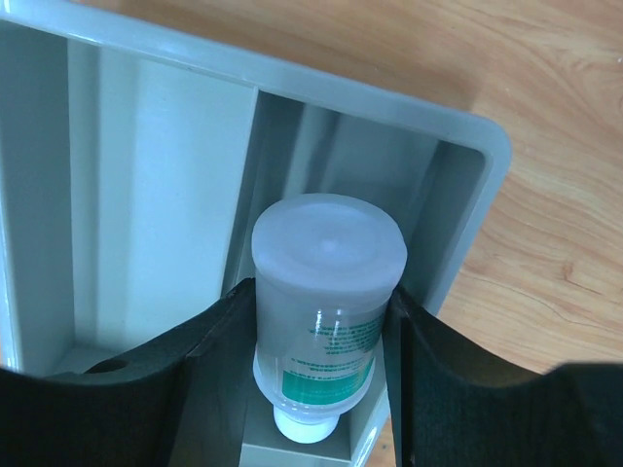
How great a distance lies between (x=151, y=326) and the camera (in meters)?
0.191

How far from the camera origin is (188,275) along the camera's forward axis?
0.177 metres

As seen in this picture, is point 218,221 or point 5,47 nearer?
point 5,47

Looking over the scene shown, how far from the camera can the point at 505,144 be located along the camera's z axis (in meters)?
0.110

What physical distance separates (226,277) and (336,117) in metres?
0.080

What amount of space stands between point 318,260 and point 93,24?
0.080 m

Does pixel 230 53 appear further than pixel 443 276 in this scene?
No

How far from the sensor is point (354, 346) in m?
0.122

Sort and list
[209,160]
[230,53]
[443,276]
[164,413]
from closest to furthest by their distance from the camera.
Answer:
1. [164,413]
2. [230,53]
3. [443,276]
4. [209,160]

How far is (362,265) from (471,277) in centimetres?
7.8

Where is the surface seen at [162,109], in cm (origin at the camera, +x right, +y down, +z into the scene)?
(-5.1, -4.2, 14.5)

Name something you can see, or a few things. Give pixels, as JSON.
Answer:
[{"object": "clear plastic bottle", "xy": [323, 281]}]

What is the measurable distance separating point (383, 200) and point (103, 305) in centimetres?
12.9

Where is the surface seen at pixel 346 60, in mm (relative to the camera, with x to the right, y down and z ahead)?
(11, -56, 135)

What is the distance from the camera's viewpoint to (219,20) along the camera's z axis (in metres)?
0.131

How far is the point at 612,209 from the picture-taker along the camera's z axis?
0.154 metres

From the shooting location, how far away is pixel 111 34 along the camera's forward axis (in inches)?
4.05

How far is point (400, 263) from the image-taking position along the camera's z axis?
118 millimetres
